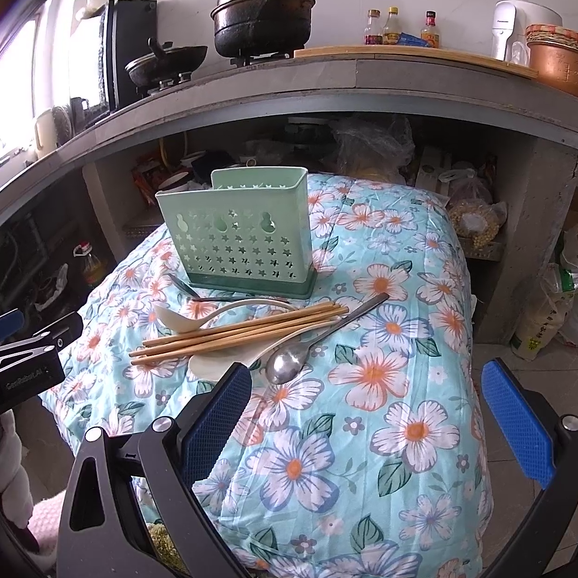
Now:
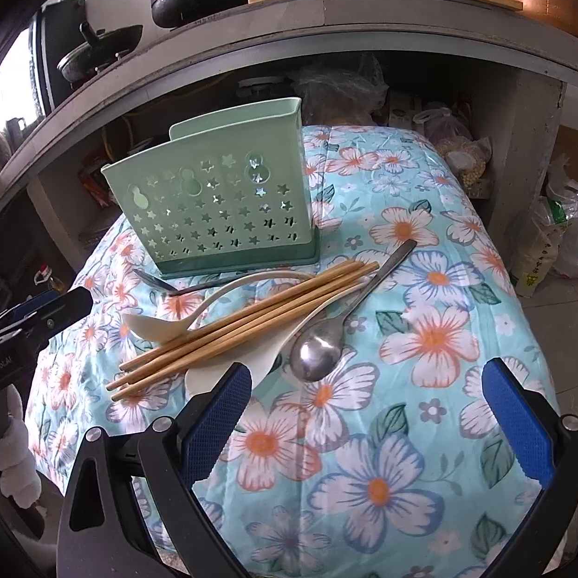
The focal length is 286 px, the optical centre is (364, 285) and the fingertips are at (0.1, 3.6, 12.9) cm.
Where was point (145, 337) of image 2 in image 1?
[167, 326]
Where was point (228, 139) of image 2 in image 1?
[249, 197]
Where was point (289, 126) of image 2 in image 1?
[293, 196]
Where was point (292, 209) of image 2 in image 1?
[291, 256]
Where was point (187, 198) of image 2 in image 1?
[216, 232]
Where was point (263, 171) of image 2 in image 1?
[271, 225]
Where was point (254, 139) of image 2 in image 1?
[266, 201]
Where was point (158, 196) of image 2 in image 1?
[196, 225]
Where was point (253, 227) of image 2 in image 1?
[262, 263]
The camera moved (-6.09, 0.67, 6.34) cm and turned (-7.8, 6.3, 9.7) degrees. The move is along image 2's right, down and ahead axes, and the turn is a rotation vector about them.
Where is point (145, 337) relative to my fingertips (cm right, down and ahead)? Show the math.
In image 1: (167, 326)
Lens distortion: too large to triangulate
Estimated depth ≈ 18.5 cm
Right of the camera ≈ -18.4 cm
Down from the camera ≈ 4.4 cm
From the fingertips = (right, down, depth) - fingertips = (-18.4, 4.4, 18.5) - (0.1, 3.6, 12.9) = (-18.5, 0.8, 5.6) cm
If I closed now, would that point be between the fingertips? no
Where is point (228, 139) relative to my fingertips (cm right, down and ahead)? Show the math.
In image 1: (249, 197)
Lens distortion: too large to triangulate
Estimated depth ≈ 16.8 cm
Right of the camera ≈ -9.7 cm
Down from the camera ≈ -10.4 cm
From the fingertips = (right, down, depth) - fingertips = (-9.7, -10.4, 16.8) - (0.1, 3.6, 12.9) = (-9.8, -14.0, 3.9) cm
If I closed now, would that point be between the fingertips? no
